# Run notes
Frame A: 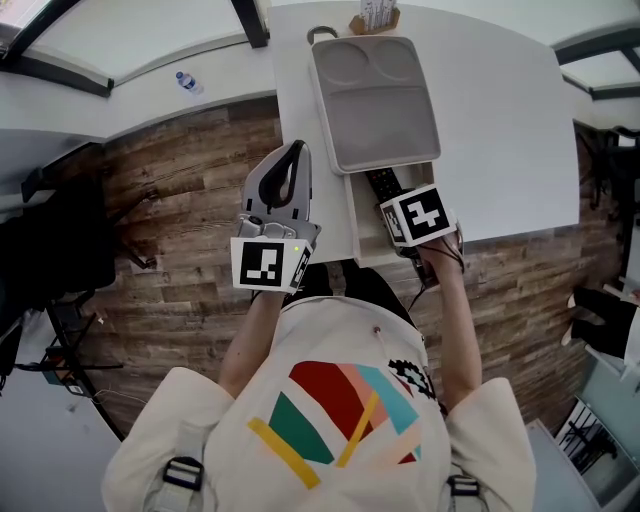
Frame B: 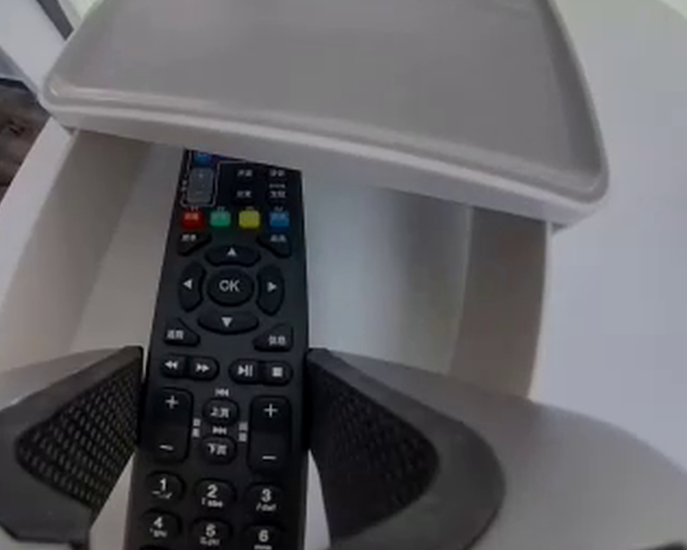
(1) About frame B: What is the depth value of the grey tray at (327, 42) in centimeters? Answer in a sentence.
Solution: The photo places the grey tray at (327, 42) at a depth of 8.9 centimetres.
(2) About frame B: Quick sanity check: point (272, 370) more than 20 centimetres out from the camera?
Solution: nope
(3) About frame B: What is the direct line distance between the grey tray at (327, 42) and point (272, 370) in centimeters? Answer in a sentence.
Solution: The Euclidean distance from the grey tray at (327, 42) to point (272, 370) measures 10.8 centimetres.
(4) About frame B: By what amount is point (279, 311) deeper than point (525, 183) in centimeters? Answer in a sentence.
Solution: Point (279, 311) is farther from the camera than point (525, 183) by 2.7 centimetres.
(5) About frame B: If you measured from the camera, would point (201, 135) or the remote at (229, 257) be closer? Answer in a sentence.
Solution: Between point (201, 135) and the remote at (229, 257), the one that comes first in depth is point (201, 135).
